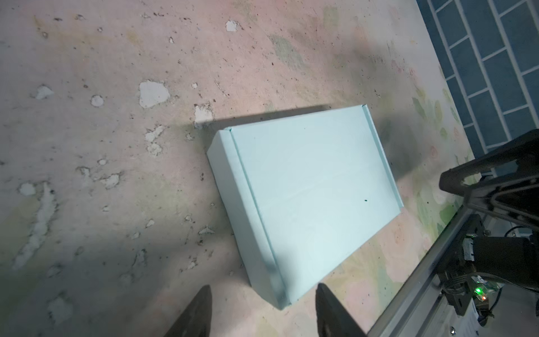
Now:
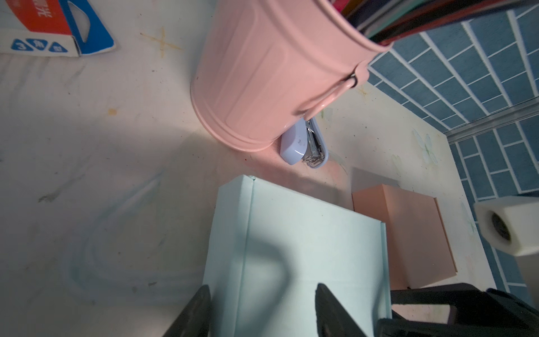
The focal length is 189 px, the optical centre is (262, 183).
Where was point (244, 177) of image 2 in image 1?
moved
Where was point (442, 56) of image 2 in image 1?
out of view
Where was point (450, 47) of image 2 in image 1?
out of view
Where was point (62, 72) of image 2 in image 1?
out of view
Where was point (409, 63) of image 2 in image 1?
out of view
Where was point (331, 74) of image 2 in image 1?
out of view
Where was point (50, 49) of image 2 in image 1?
out of view
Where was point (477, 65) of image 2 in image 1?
out of view
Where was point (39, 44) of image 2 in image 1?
out of view
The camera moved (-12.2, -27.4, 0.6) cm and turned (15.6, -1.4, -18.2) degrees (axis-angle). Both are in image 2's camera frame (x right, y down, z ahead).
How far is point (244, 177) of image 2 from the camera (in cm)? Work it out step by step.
In image 1: it moved, so can't triangulate
Depth by eye: about 10.3 cm
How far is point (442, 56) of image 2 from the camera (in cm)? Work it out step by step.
In image 1: out of view, so can't triangulate
Depth by eye: about 36.3 cm
